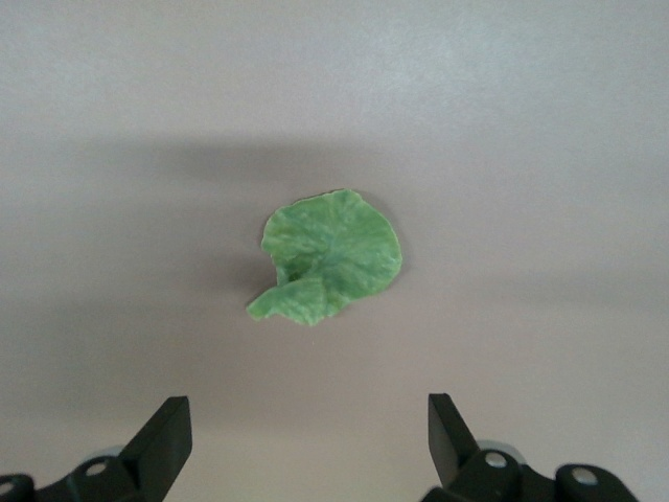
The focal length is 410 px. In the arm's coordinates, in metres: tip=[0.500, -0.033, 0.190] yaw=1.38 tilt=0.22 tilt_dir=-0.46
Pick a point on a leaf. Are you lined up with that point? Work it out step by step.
Leaf: pixel (332, 248)
Spot straight below the gripper: (334, 250)
Gap right in the picture ~ -0.001 m
Gap up in the picture ~ 0.002 m
Picture right, in the arm's axes = (cos(yaw), sin(yaw)) = (cos(1.38), sin(1.38)) = (0.190, 0.982)
Picture up, in the arm's axes = (-sin(yaw), cos(yaw)) = (-0.982, 0.190)
Move = gap right * picture right + gap up * picture up = -0.001 * (0.190, 0.982) + 0.002 * (-0.982, 0.190) = (-0.002, -0.001) m
Target = tip + move = (0.500, -0.033) + (-0.002, -0.001) = (0.498, -0.034) m
Distance to move = sqrt((-0.002)**2 + (-0.001)**2) = 0.002 m
Lined up (within 0.02 m)? 0.002 < 0.02, so yes
